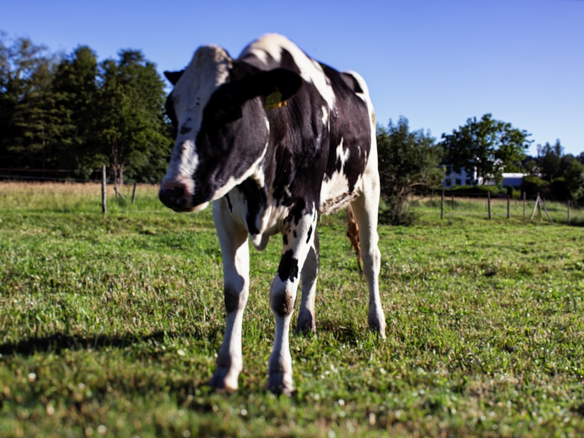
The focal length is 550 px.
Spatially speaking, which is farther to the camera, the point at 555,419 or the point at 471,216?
the point at 471,216

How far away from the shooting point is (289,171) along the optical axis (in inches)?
150

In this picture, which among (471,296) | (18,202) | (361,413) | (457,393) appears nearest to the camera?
(361,413)

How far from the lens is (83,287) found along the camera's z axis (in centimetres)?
641

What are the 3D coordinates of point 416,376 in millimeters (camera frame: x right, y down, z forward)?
(899, 1138, 3935)

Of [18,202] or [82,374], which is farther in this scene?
[18,202]

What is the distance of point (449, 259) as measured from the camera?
37.9ft

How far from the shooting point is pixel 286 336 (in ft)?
12.2

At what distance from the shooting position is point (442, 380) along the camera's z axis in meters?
3.81

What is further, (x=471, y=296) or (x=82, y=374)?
(x=471, y=296)

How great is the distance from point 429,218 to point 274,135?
24679 millimetres

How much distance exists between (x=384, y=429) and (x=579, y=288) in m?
7.74

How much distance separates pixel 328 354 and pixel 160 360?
1361 mm

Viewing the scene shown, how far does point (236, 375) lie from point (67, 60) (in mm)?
57928

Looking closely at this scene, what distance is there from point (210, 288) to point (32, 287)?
78.9 inches

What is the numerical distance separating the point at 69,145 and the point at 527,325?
4161 centimetres

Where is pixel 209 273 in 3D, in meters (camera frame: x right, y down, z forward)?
(-1.21, 0.80, 8.01)

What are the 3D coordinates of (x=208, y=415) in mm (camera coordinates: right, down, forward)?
(-408, 963, 2673)

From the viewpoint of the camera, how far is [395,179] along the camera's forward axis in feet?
78.5

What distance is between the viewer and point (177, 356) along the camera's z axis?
3.81 meters

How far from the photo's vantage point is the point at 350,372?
3.85 m

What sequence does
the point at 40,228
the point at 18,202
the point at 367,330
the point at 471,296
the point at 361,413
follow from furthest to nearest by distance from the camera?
the point at 18,202
the point at 40,228
the point at 471,296
the point at 367,330
the point at 361,413

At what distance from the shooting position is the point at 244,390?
3.31 metres
